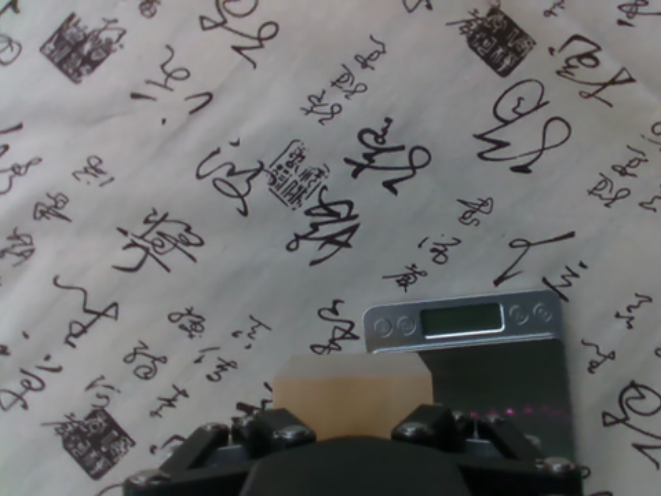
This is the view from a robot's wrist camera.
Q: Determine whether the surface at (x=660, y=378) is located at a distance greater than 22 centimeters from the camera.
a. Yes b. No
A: a
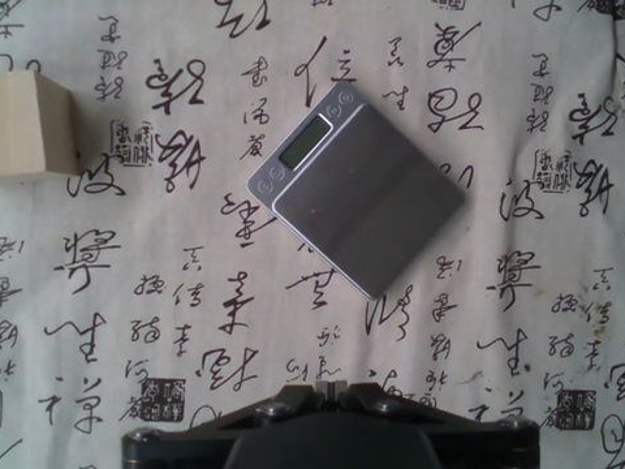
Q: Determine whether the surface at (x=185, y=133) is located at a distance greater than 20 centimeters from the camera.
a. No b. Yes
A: b
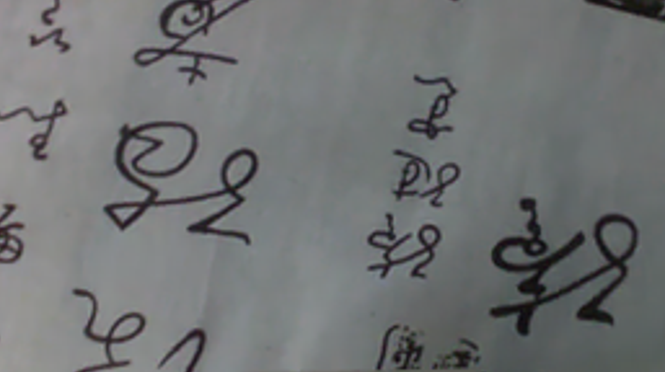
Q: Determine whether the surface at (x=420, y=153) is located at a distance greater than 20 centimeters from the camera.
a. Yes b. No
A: a
